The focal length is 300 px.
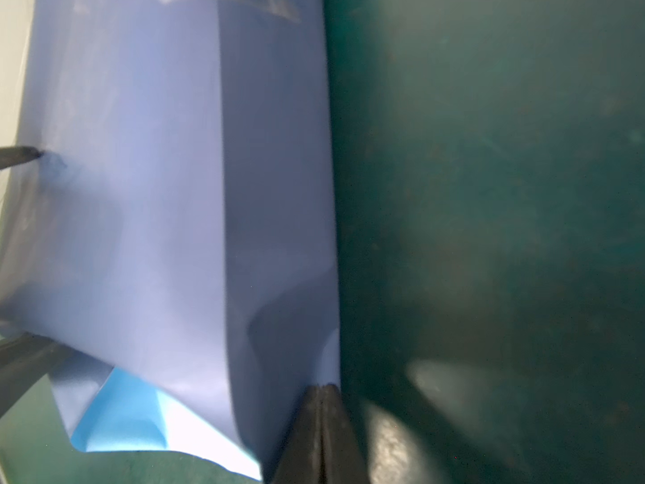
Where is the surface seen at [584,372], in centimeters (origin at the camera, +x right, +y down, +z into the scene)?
(6.9, 3.2, 8.2)

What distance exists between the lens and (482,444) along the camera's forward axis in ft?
0.303

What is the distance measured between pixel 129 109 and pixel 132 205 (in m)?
0.026

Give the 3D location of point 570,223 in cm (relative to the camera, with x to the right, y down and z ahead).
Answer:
(7.0, -0.5, 8.6)

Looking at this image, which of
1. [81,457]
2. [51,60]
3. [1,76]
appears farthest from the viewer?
[1,76]

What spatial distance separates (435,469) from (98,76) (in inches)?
6.31

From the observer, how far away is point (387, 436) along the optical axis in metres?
0.107

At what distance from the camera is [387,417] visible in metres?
0.108

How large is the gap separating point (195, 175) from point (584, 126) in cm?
10.8

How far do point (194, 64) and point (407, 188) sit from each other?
7.9 centimetres

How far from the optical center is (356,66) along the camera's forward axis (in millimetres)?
129

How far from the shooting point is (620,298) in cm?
7.9

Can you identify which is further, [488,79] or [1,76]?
[1,76]

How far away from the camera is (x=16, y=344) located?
0.366ft

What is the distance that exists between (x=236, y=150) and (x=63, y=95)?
0.088m

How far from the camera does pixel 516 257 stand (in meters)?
0.092

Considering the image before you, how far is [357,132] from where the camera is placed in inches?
4.96

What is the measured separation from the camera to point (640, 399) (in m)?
0.076

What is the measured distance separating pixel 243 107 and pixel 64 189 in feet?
0.226

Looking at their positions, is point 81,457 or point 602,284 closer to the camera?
point 602,284

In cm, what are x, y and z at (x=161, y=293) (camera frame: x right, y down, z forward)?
(-3.5, 1.1, 6.5)

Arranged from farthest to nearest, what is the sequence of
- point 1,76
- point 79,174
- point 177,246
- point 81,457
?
point 1,76 > point 81,457 > point 79,174 > point 177,246

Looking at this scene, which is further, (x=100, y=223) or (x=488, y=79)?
(x=488, y=79)
